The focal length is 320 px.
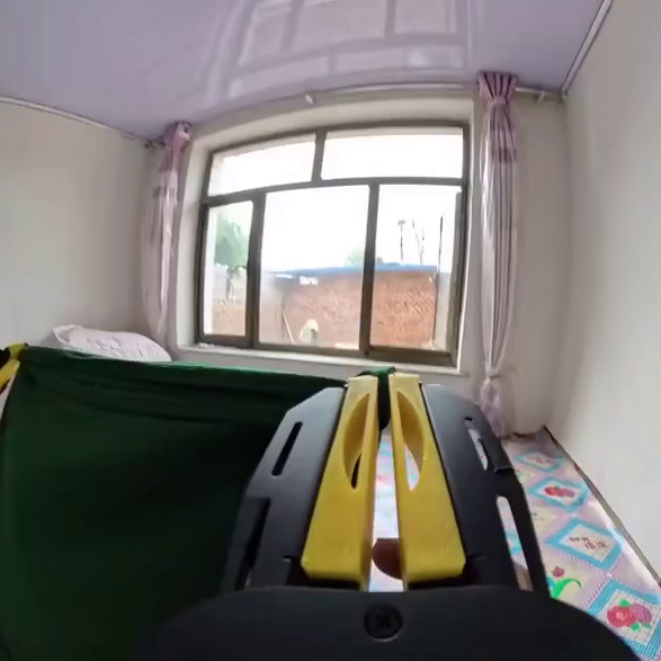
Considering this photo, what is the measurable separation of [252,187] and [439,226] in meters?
1.870

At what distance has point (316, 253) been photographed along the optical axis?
283.6 cm

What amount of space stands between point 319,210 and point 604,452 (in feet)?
9.370

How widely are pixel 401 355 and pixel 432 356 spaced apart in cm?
26.9

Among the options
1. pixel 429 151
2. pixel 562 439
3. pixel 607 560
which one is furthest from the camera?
pixel 429 151

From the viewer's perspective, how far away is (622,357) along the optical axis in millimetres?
1216

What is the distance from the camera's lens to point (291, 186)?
113.28 inches

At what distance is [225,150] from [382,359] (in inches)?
111.35

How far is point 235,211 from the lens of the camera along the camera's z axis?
311.6 centimetres

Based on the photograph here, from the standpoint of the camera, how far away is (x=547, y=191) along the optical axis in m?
1.986

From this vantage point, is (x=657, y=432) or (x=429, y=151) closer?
(x=657, y=432)

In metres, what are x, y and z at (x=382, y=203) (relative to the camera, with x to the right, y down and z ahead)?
(0.410, -1.108, 2.636)

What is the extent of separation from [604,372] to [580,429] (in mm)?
459

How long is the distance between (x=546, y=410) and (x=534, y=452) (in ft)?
1.201

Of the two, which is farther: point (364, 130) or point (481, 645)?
point (364, 130)

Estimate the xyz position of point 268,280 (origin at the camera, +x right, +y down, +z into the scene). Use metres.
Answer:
(-0.587, -0.469, 2.996)

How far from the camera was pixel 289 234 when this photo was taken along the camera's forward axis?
2902mm

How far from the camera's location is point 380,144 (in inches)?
105.76

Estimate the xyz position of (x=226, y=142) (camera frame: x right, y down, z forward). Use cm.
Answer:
(-122.0, -210.7, 323.8)

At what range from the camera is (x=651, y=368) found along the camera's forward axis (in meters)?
0.949

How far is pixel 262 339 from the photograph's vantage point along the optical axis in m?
3.055

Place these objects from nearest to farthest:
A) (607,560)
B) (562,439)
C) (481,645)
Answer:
(481,645) < (607,560) < (562,439)
